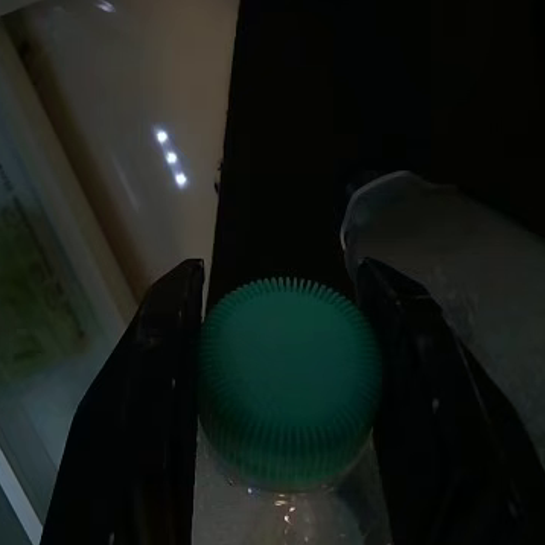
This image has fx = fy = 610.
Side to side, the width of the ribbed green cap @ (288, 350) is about 3 centimetres.
